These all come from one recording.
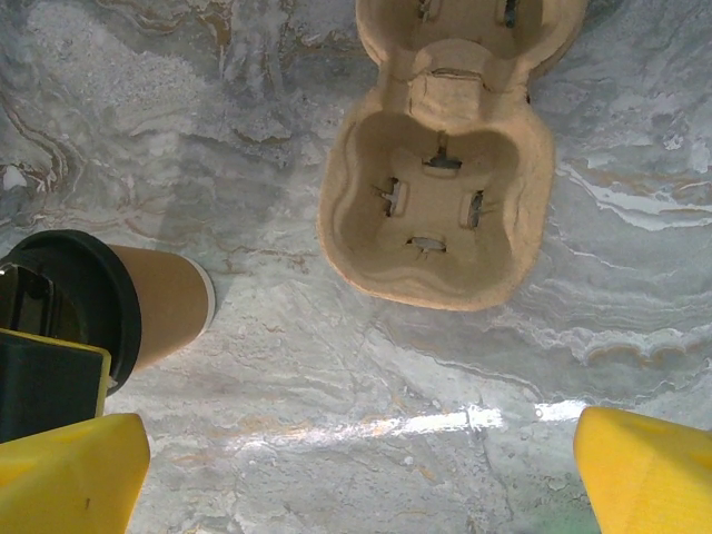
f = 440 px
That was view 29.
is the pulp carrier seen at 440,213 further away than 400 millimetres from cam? No.
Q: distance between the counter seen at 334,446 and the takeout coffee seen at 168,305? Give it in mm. Straight line: 139 millimetres.
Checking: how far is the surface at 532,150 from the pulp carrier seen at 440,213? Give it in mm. It's about 63 millimetres.
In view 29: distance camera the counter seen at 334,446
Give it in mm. Close to 284 millimetres.
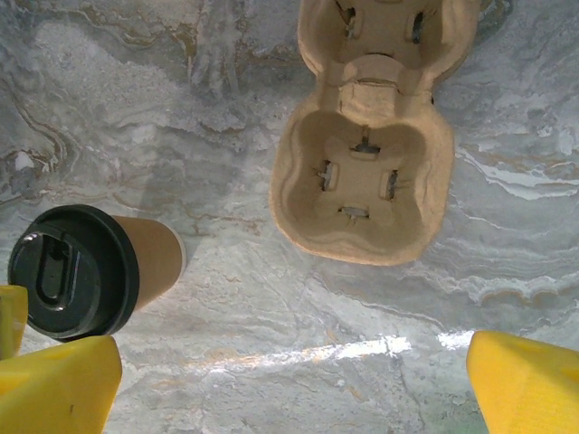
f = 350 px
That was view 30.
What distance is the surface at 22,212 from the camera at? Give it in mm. The depth is 341 millimetres.
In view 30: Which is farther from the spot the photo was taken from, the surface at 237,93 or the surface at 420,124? The surface at 237,93 is further away.
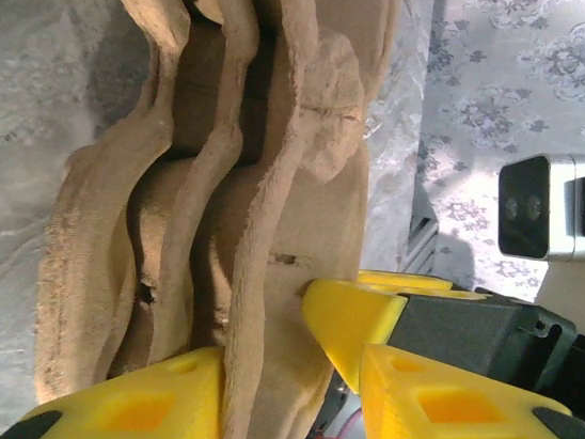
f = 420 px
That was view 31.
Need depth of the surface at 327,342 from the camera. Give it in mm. I'd estimate 145 millimetres.
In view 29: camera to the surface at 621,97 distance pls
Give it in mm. Roughly 236 millimetres from the viewpoint.
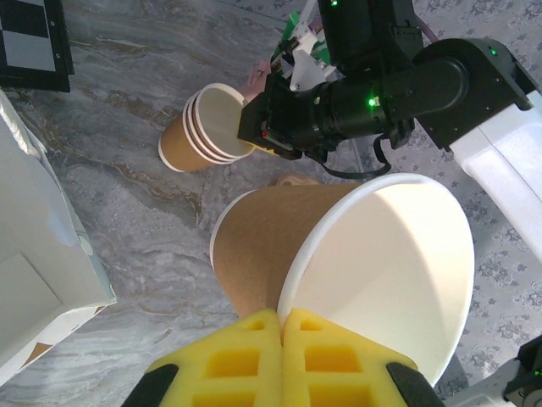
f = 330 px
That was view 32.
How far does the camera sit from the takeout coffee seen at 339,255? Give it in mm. Looks like 151 millimetres.
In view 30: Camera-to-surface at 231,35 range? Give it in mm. It's 289 millimetres away.
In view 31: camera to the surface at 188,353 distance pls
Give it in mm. Maybe 84 millimetres.
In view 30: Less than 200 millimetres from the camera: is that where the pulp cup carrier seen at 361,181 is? No.
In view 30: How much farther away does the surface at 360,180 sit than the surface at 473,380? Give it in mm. It's 160 millimetres farther away.
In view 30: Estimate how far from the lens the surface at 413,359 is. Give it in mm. About 267 millimetres from the camera.
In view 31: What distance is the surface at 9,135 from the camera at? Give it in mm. The depth is 117 millimetres.
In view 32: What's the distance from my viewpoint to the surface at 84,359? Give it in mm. Around 342 millimetres.
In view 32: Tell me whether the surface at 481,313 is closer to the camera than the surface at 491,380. No.
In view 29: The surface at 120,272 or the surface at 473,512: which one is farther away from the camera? The surface at 473,512 is the farther one.
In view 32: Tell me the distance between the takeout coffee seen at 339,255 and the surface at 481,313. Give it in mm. roughly 641 millimetres
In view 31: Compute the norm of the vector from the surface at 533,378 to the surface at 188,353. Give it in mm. Around 117 millimetres, point to point.
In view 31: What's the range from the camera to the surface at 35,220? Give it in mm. Somewhere near 131 millimetres.
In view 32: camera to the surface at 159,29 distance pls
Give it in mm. Approximately 502 millimetres.
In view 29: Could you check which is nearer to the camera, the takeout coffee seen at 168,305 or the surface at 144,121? The takeout coffee seen at 168,305 is nearer.
